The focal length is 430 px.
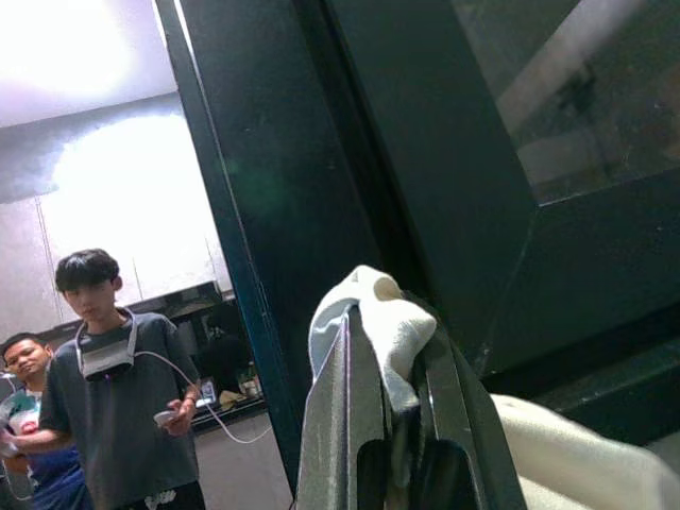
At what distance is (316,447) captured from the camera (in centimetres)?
6.8

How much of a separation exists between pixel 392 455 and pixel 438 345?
0.88 inches

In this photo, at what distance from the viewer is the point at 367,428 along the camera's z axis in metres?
0.067

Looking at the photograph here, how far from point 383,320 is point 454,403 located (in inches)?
0.81

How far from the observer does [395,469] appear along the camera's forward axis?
0.070 metres

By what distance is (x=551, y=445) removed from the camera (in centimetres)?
9.4

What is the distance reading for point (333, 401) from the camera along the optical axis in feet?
0.242

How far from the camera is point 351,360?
0.260ft

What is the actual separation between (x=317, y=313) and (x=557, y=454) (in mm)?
65

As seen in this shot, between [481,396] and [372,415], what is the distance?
2.1cm

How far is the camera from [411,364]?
79mm

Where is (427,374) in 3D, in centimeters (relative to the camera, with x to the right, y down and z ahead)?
(1.6, 2.2, 7.7)

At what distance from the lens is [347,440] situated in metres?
0.067

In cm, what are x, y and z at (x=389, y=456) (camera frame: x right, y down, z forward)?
(0.8, 3.3, 7.0)

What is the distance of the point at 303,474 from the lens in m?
0.066

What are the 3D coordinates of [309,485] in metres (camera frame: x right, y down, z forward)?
(-0.004, 0.035, 0.065)
